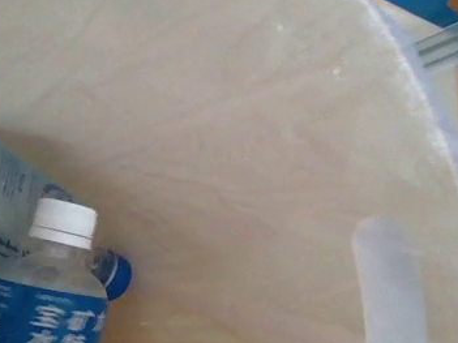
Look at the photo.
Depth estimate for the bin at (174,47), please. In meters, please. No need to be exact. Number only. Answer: 0.21
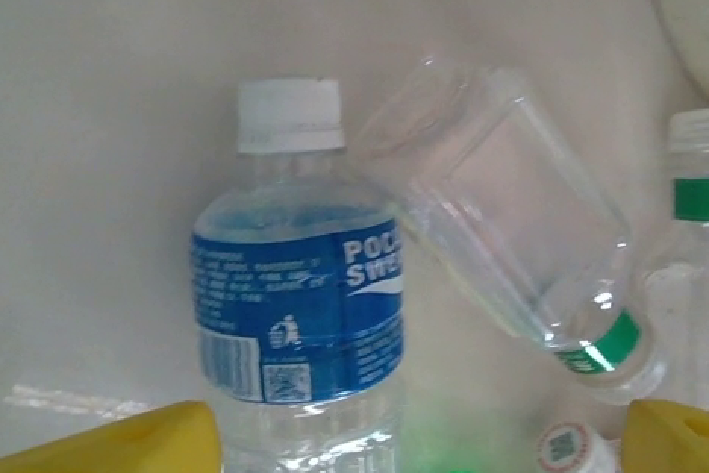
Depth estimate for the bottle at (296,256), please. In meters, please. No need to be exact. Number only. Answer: 0.16
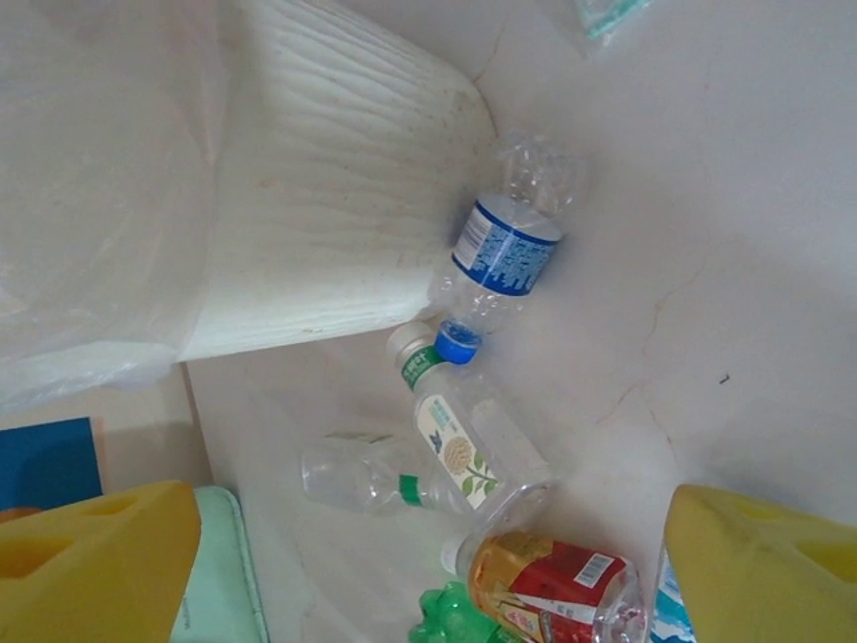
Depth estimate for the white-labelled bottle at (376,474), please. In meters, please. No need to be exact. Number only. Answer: 0.41
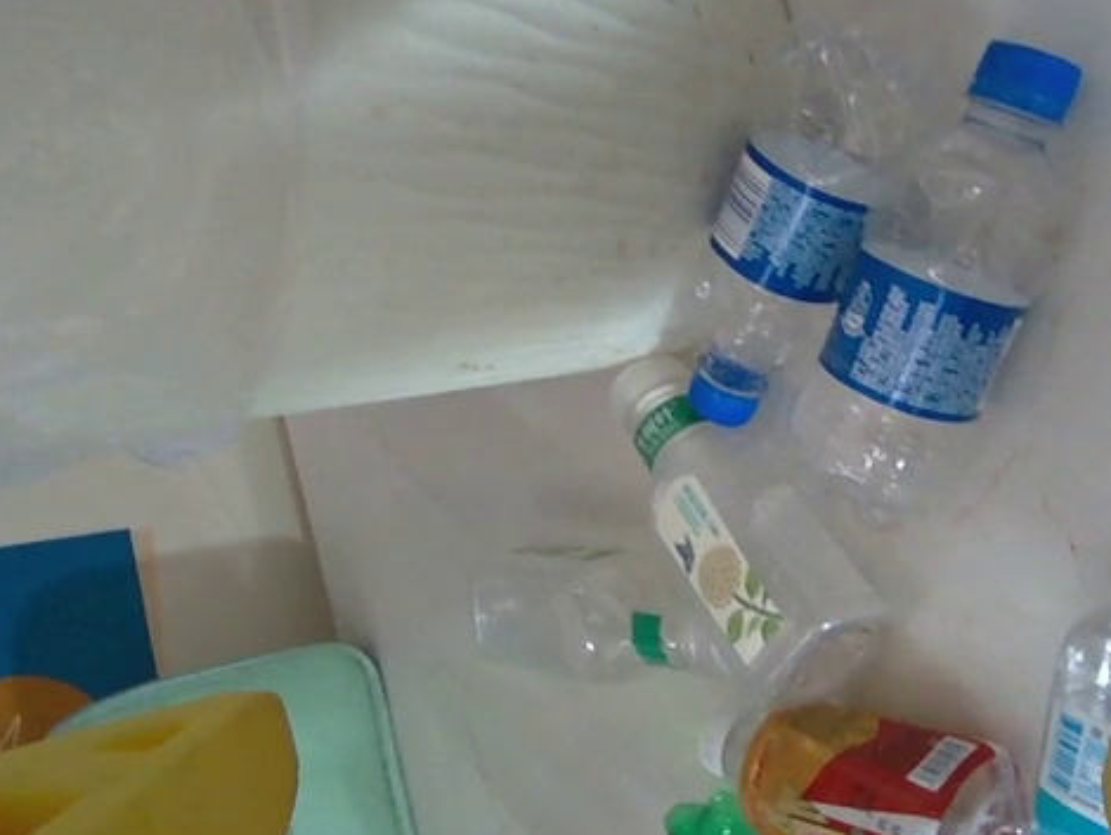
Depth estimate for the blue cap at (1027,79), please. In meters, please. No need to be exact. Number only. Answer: 0.27
